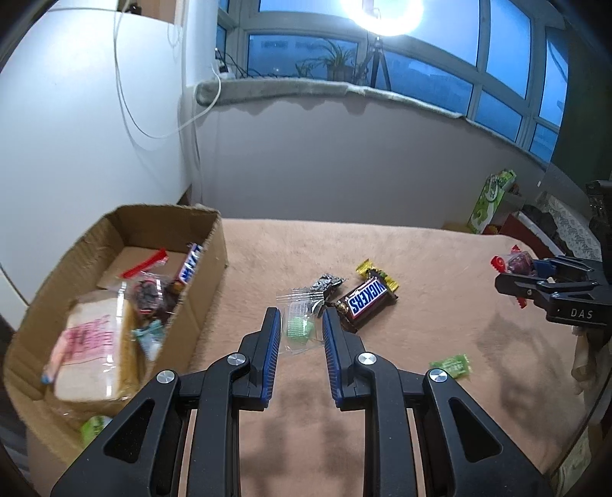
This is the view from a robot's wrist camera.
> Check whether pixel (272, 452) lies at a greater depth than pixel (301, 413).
No
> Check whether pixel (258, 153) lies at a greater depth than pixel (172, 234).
Yes
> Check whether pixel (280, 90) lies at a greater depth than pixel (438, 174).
No
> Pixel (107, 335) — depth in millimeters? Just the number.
123
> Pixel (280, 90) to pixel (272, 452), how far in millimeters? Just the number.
707
